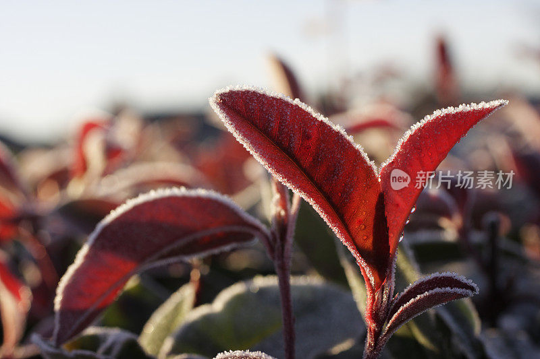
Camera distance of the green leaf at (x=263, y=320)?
Approx. 223 mm
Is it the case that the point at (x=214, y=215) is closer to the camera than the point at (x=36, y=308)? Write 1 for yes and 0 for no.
1
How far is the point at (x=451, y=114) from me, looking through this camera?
Approx. 163 mm
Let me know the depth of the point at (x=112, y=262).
Approx. 186 mm
